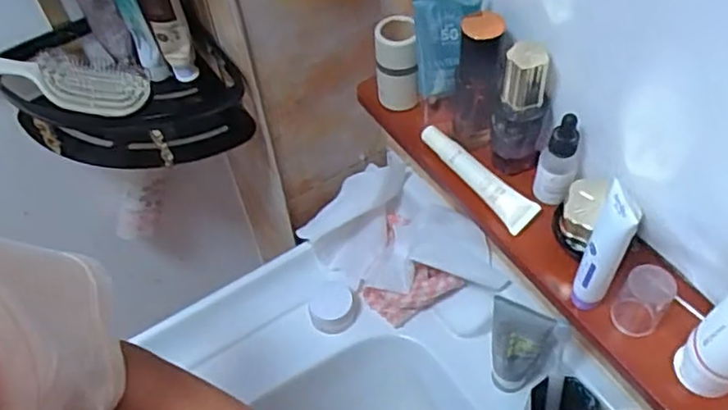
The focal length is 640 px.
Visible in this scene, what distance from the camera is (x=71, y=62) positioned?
711 mm

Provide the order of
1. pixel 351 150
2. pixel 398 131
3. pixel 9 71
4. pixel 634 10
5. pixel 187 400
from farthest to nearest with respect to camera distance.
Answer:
pixel 351 150 → pixel 9 71 → pixel 398 131 → pixel 187 400 → pixel 634 10

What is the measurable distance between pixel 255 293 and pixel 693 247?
0.493 m

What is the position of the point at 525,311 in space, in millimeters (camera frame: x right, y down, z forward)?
(148, 98, 588)

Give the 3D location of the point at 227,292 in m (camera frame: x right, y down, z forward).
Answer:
(-0.162, 0.103, 0.757)

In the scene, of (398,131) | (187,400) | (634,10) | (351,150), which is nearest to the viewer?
(634,10)

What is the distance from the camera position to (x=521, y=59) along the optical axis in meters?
0.436

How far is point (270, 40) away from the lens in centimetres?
60.4

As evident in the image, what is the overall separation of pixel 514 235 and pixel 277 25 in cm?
29.8

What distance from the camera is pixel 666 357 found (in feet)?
1.413

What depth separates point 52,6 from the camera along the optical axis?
69.1cm

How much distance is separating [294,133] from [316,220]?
0.347ft

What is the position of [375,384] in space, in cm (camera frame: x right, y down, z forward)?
(1.3, 20.6, 73.4)

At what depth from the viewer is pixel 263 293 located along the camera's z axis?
76.7 centimetres

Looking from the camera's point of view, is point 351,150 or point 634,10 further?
point 351,150

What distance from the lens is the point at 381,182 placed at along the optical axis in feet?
2.512

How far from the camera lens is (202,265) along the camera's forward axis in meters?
1.079

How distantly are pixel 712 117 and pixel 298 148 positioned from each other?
1.530ft

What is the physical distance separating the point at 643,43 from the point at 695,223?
0.399ft

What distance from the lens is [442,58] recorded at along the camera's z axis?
1.683 ft

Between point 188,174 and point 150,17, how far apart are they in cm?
28.3

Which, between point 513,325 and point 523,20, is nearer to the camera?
point 523,20

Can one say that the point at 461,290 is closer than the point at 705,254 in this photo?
No
